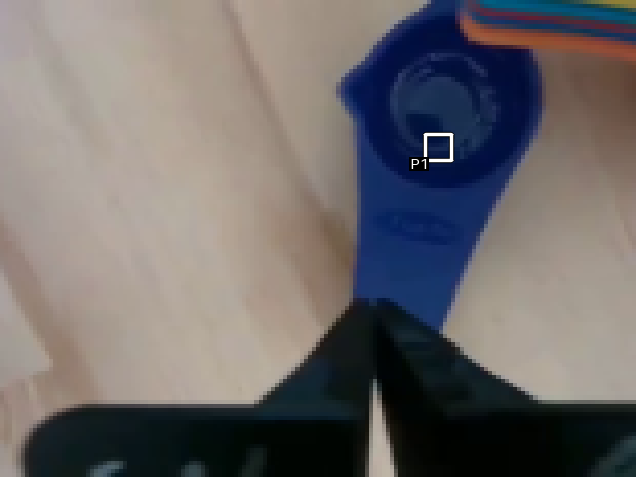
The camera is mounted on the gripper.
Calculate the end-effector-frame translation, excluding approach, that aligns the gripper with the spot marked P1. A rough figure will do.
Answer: right by 0.02 meters, up by 0.04 meters
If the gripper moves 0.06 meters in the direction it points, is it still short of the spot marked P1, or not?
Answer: no
